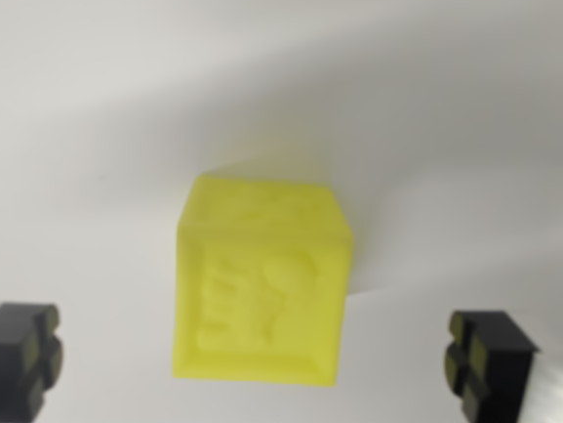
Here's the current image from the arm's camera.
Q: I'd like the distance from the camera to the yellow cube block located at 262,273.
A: It's roughly 15.3 cm from the lens.
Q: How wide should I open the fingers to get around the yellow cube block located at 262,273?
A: It measures about 5.3 cm.
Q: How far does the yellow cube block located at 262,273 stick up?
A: I'd say 5.6 cm.
